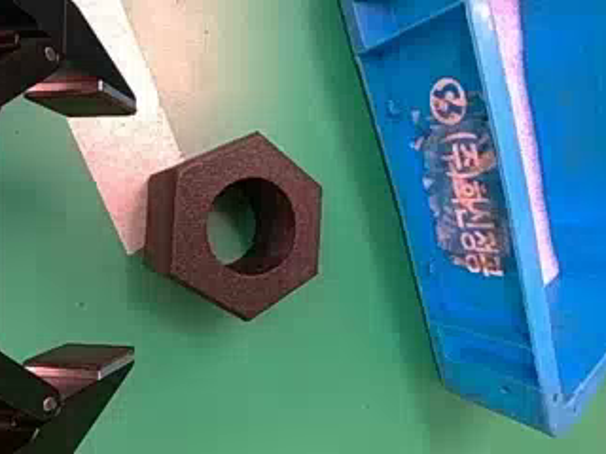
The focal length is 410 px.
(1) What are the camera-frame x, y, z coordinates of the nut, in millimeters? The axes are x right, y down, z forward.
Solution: (-60, -1, 191)
